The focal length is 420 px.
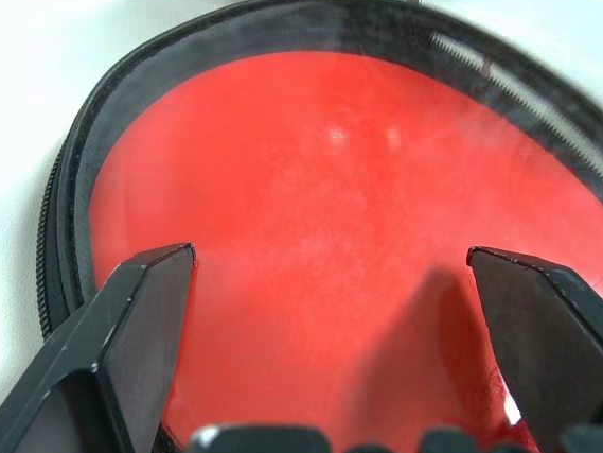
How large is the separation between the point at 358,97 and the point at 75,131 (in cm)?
9.2

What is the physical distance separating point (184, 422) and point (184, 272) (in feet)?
0.10

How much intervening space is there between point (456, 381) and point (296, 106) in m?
0.10

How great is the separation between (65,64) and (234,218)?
0.09 metres

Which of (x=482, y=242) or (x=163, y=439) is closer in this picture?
(x=163, y=439)

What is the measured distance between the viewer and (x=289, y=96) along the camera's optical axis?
141 mm

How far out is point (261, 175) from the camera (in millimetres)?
122

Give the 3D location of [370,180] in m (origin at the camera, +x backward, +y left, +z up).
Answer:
(-0.129, -0.021, 0.014)

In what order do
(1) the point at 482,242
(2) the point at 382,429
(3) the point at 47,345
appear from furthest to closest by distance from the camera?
(1) the point at 482,242, (2) the point at 382,429, (3) the point at 47,345

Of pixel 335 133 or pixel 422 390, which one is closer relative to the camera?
pixel 422 390

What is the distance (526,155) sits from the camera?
0.15m

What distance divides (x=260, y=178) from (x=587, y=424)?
0.09 m

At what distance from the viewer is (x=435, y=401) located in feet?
0.31

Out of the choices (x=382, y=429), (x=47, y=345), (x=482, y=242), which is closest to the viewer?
(x=47, y=345)

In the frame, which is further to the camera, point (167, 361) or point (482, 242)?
point (482, 242)

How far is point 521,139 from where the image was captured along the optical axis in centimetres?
15.3

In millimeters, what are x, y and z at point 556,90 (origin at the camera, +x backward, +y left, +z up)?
(-158, -97, 52)

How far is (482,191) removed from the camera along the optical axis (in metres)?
0.14

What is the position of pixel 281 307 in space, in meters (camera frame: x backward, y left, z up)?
(-0.102, 0.005, -0.020)

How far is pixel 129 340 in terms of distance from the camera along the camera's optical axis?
0.07 m

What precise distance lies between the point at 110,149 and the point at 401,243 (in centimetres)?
8.3

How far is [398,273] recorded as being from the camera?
0.369 ft

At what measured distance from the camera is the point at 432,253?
4.65 inches
